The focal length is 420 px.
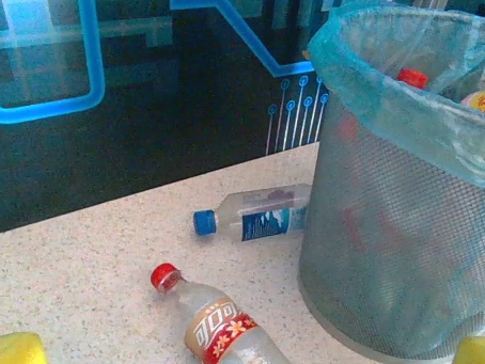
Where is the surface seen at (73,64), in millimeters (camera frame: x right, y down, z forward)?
(-185, -129, 461)

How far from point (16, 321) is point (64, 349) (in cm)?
6.4

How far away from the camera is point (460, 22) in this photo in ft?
1.415

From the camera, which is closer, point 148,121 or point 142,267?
point 142,267

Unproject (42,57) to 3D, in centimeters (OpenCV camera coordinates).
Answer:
(-21.0, -13.1, 44.0)

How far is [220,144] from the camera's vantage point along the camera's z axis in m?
0.644

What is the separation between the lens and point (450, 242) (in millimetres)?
307

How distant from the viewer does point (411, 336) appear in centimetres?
38.7

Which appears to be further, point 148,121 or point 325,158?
point 148,121

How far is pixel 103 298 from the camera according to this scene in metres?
0.449

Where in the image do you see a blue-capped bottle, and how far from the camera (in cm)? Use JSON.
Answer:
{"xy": [252, 214], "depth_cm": 51.0}

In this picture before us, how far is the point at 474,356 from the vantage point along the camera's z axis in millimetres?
83

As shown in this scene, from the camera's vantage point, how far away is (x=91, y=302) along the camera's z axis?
44.3 cm

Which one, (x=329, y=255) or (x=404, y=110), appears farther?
(x=329, y=255)

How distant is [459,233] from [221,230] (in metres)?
0.292

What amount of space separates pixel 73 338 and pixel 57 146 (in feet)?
0.738

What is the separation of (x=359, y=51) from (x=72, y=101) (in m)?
0.320

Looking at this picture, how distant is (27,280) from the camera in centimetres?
45.8
